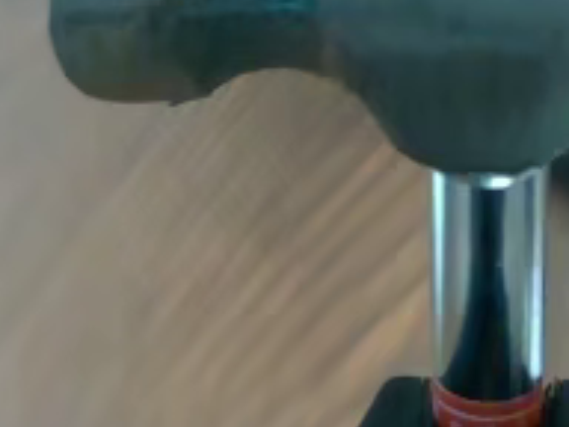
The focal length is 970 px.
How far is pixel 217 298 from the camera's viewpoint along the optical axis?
0.39 metres

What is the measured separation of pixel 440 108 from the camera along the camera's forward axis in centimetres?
6.9

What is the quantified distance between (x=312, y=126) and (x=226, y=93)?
0.04 meters

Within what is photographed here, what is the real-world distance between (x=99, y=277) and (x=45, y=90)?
8.3 centimetres

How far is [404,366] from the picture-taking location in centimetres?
34.7

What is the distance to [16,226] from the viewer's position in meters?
0.44

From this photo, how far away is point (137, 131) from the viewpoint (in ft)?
1.34

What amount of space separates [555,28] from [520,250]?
18mm

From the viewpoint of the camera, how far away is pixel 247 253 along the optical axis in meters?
0.38

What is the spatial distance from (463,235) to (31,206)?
380 mm

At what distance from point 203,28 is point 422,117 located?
0.057 ft

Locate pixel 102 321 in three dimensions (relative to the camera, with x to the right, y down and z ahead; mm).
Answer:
(-69, 42, 416)

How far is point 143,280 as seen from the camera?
0.41 metres

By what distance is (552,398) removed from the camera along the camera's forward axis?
84 mm

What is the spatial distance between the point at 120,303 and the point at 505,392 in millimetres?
343

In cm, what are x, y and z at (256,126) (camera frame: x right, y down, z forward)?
(-0.9, -3.4, 38.0)

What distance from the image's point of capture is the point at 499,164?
7.0 centimetres

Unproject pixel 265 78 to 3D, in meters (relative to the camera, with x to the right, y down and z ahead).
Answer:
(-0.006, -0.052, 0.379)
